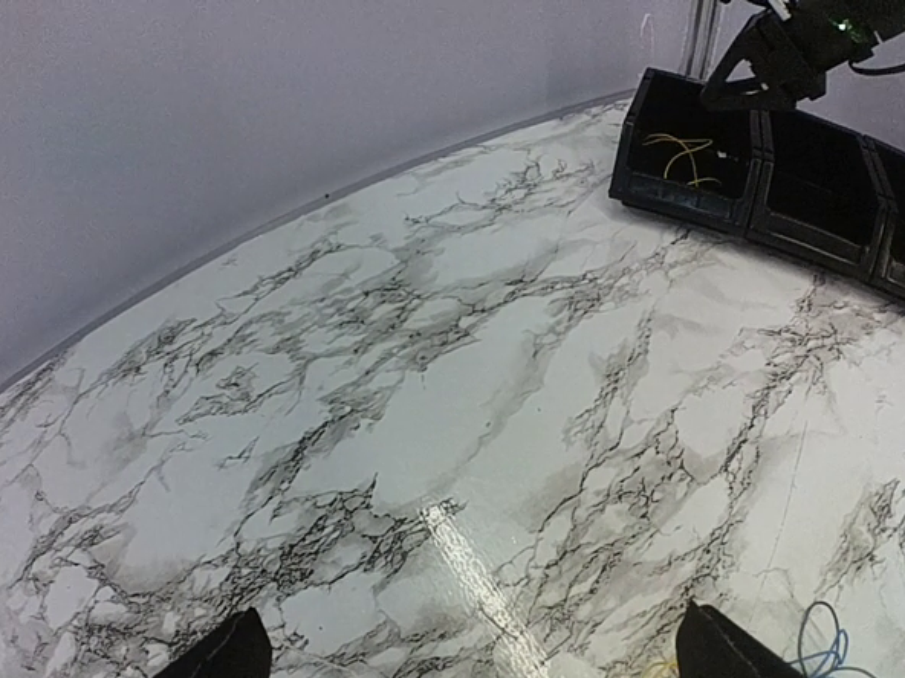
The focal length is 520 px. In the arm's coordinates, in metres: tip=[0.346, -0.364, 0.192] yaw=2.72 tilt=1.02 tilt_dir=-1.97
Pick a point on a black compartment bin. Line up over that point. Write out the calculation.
Black compartment bin: at (681, 191)
Going straight down, the gripper lands at: (490, 668)
Error right in the picture ≈ 0.169 m
Error up in the picture ≈ 0.332 m
Picture right, in the arm's axes = (cos(yaw), sin(yaw)) = (cos(2.72), sin(2.72)) = (-0.912, 0.409)
Picture up, in the arm's axes = (-sin(yaw), cos(yaw)) = (-0.409, -0.912)
Move = error right · picture right + error up · picture up = 0.169 · (-0.912, 0.409) + 0.332 · (-0.409, -0.912) = (-0.290, -0.234) m
Goal = tip + move = (0.346, -0.364) + (-0.290, -0.234) = (0.056, -0.598) m
Distance to move = √((-0.290)² + (-0.234)²) = 0.373 m
Lined up already (within 0.02 m)? 0.373 ≥ 0.02, so no
